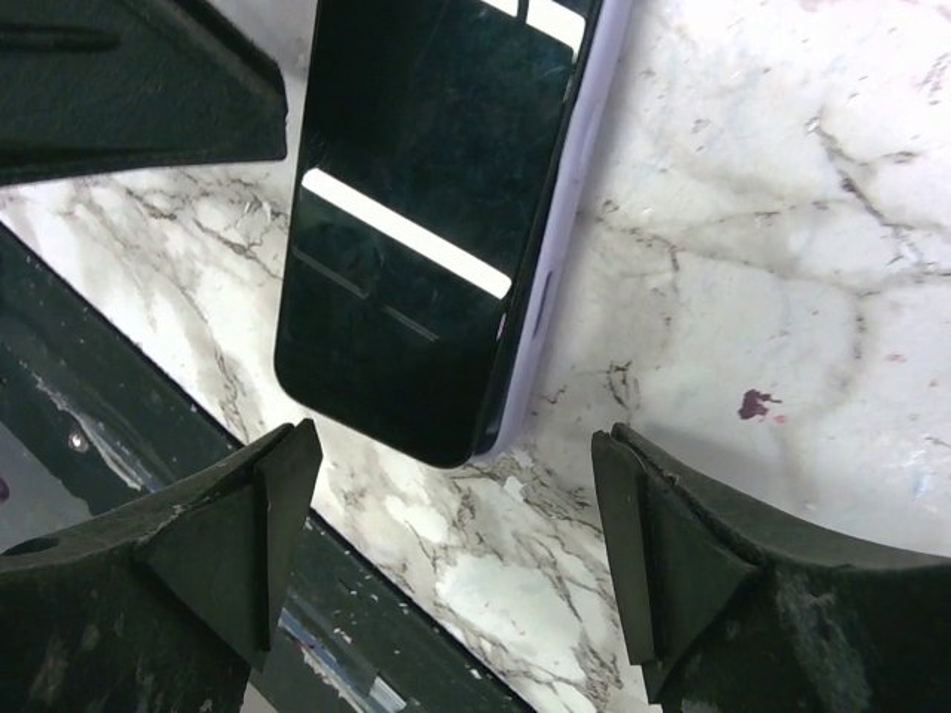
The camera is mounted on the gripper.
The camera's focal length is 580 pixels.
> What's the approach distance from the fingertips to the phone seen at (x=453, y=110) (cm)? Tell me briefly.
Approx. 5.3 centimetres.
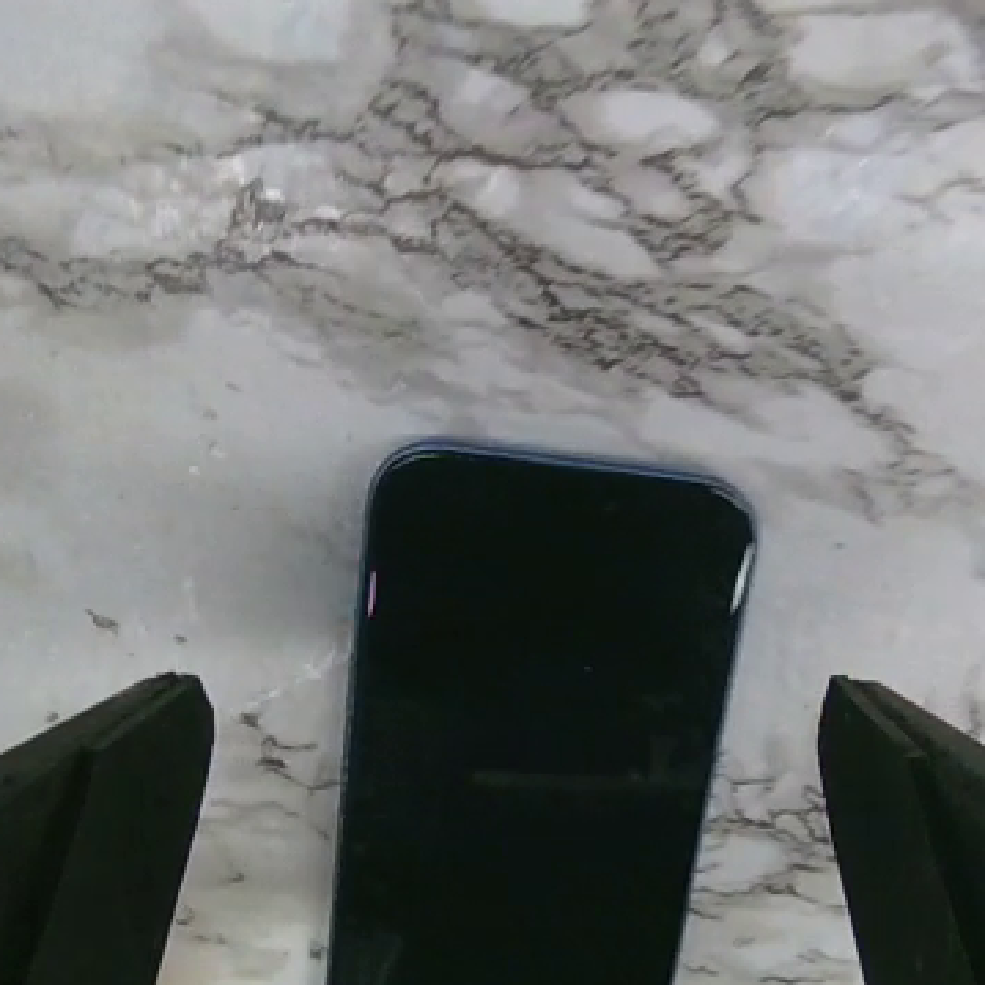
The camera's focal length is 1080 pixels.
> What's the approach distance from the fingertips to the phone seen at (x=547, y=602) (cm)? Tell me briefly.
Approx. 4.0 centimetres.
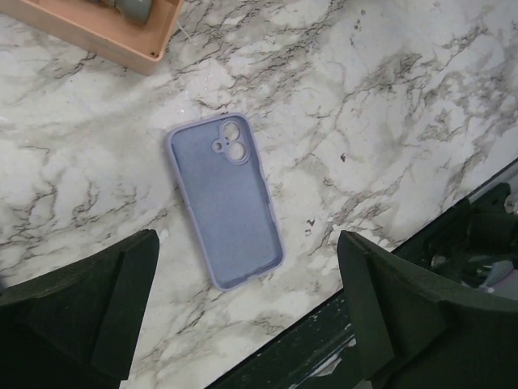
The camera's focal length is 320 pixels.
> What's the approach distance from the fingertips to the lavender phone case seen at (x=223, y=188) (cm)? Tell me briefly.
Approx. 11.0 centimetres.
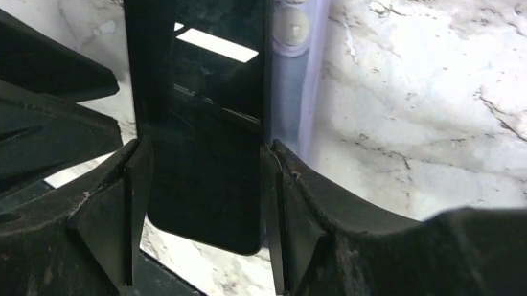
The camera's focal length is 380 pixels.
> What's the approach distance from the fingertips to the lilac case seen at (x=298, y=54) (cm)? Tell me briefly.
Approx. 3.9 centimetres.
